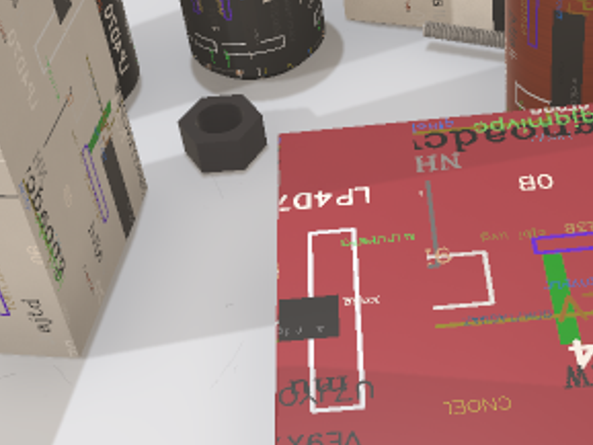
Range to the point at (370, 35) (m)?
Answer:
0.592 meters
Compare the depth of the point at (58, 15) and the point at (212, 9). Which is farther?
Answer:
The point at (212, 9)
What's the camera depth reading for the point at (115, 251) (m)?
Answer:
0.494 meters
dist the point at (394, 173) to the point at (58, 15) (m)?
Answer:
0.130 meters
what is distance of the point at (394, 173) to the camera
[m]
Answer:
0.423 meters
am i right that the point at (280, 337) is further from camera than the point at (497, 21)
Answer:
Nope
